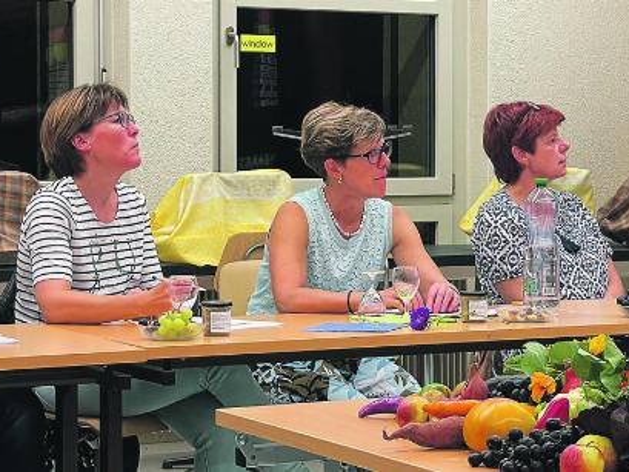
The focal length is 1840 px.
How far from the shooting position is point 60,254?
4.65 m

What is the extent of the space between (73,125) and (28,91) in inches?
91.4

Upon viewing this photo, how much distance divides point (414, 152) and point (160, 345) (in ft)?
12.1

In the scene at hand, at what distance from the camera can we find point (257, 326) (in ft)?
15.2

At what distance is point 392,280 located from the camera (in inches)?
188

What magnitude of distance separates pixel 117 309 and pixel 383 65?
340cm

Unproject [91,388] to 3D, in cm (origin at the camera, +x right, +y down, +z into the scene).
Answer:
(-56, 38, 469)

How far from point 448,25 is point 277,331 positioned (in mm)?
3452

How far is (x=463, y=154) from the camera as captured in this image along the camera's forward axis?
776 cm

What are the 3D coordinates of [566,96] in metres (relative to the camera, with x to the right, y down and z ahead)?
(1.07, -0.59, 7.77)

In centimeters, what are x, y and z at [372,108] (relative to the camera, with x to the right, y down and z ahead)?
(24, -53, 771)

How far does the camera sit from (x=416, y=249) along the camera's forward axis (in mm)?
5325

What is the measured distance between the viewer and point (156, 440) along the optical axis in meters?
7.27

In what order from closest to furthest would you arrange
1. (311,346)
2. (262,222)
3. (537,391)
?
(537,391) → (311,346) → (262,222)

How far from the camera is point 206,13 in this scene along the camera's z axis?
23.4 ft

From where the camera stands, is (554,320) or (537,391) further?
(554,320)

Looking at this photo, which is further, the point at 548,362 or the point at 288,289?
the point at 288,289

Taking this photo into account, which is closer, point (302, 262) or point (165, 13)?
point (302, 262)

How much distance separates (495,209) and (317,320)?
948 millimetres

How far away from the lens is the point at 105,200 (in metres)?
4.86

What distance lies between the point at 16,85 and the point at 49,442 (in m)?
2.74

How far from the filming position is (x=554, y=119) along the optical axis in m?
5.70

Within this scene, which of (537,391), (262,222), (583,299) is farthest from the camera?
(262,222)
